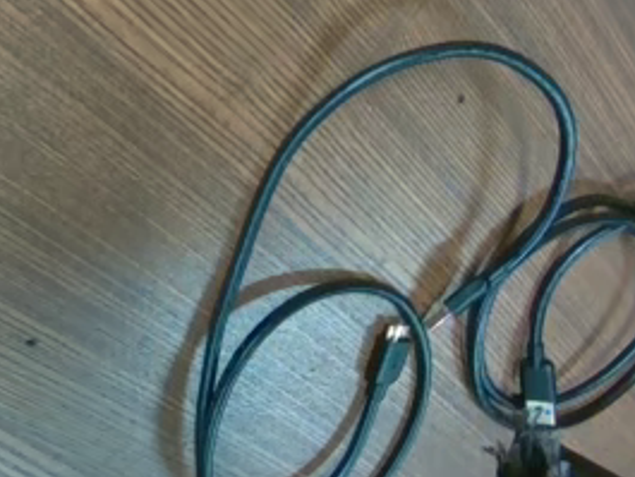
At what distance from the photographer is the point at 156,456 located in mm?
298

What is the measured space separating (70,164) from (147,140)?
0.088ft

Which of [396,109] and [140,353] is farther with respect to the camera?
[396,109]

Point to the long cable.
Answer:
[430, 58]

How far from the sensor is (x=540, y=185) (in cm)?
36.8

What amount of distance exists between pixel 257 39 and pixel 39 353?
128 millimetres

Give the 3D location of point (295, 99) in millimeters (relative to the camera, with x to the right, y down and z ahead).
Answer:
(-8, -49, 275)

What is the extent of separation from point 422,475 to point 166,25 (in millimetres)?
259

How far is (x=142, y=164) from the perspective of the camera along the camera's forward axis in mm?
249

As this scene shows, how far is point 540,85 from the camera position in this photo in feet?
1.115

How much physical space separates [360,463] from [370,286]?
0.092m

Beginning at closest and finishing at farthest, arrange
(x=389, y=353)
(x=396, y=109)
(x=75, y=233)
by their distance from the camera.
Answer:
1. (x=75, y=233)
2. (x=396, y=109)
3. (x=389, y=353)

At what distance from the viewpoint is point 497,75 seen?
0.328 m

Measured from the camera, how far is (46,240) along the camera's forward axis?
23.8 cm

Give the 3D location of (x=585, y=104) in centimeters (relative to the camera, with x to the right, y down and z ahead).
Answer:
(11.3, -5.9, 36.6)

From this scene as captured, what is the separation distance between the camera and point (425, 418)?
0.382m

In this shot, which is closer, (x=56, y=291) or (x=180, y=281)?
(x=56, y=291)

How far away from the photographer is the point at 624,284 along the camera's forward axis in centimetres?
43.3
